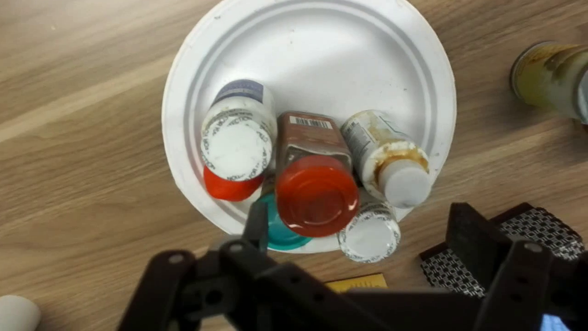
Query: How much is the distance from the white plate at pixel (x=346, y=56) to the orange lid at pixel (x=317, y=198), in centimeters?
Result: Roughly 12.3 cm.
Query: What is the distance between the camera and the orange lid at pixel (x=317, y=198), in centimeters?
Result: The orange lid at pixel (x=317, y=198) sits about 17.5 cm away.
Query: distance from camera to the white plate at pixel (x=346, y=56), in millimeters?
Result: 247 mm, roughly.
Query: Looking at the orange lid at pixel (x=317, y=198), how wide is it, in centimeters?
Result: I'd put it at 4.3 cm.
